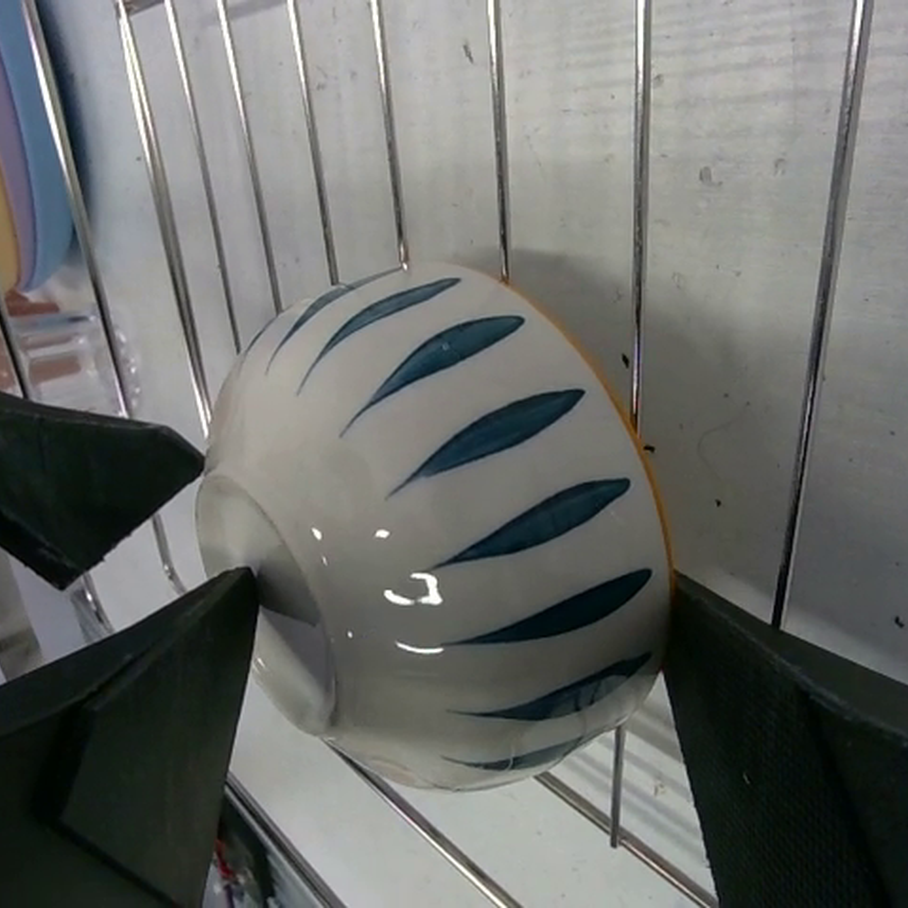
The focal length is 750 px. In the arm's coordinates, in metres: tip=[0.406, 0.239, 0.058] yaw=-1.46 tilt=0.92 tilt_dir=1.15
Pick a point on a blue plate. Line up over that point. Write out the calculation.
Blue plate: at (52, 209)
Where the gripper would land: (452, 555)
Error right in the picture ~ -0.318 m
Error up in the picture ~ 0.036 m
Picture right, in the arm's axes = (cos(yaw), sin(yaw)) = (cos(-1.46), sin(-1.46)) = (0.111, -0.994)
Picture up, in the arm's axes = (-sin(yaw), cos(yaw)) = (0.994, 0.111)
Move = error right * picture right + error up * picture up = -0.318 * (0.111, -0.994) + 0.036 * (0.994, 0.111) = (0.000, 0.320) m
New position = tip + move = (0.406, 0.239) + (0.000, 0.320) = (0.406, 0.559) m
Length of the move = sqrt(0.000**2 + 0.320**2) = 0.320 m
Lined up before the move (within 0.02 m)? 0.320 >= 0.02, so no
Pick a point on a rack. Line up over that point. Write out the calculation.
Rack: at (606, 821)
Where the gripper would land: (452, 555)
Error right in the picture ~ 0.012 m
Error up in the picture ~ -0.109 m
Picture right, in the arm's axes = (cos(yaw), sin(yaw)) = (cos(-1.46), sin(-1.46)) = (0.111, -0.994)
Picture up, in the arm's axes = (-sin(yaw), cos(yaw)) = (0.994, 0.111)
Move = error right * picture right + error up * picture up = 0.012 * (0.111, -0.994) + (-0.109) * (0.994, 0.111) = (-0.107, -0.024) m
New position = tip + move = (0.406, 0.239) + (-0.107, -0.024) = (0.299, 0.215) m
Length of the move = sqrt((-0.107)**2 + (-0.024)**2) = 0.110 m
Lined up before the move (within 0.02 m)? 0.110 >= 0.02, so no
